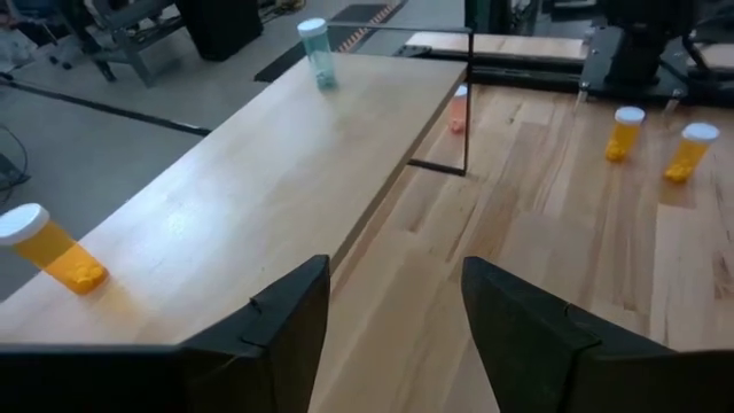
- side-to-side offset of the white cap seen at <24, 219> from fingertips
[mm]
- 220mm left.
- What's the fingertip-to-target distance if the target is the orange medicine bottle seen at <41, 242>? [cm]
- 24.5cm.
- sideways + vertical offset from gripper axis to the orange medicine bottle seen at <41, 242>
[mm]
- 214mm left and 42mm down.
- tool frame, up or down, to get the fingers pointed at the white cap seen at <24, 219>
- Down.
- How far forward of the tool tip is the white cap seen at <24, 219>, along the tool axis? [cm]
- 11.1cm.
